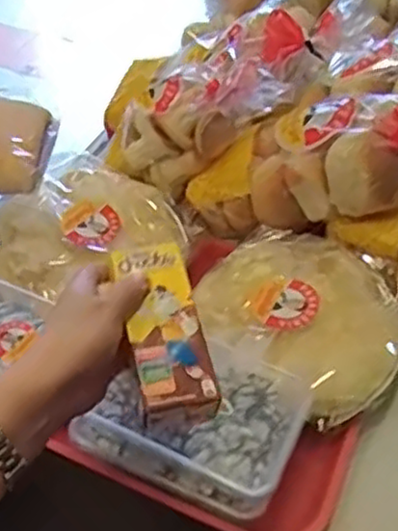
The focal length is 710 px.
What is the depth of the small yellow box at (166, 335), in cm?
52.5
